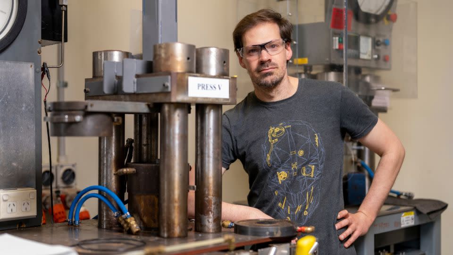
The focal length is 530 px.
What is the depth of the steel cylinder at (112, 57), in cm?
140.8
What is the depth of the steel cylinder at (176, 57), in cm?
119.4
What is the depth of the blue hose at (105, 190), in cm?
133.0
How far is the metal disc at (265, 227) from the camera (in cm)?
121.1
